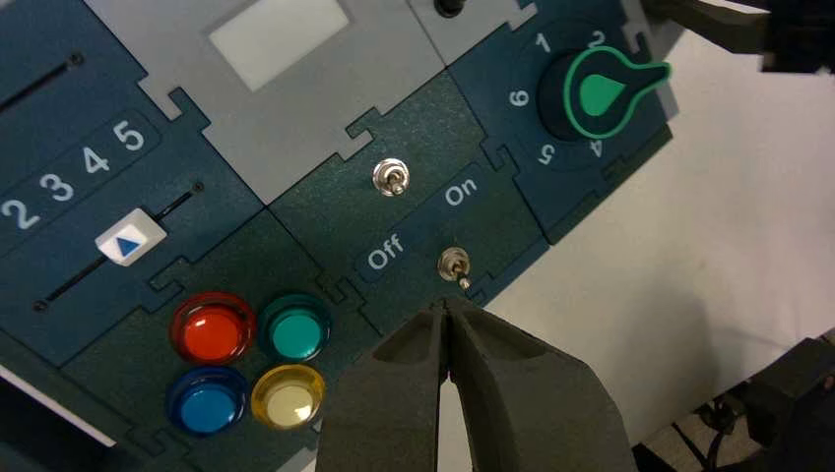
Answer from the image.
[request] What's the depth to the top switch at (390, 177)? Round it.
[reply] 19 cm
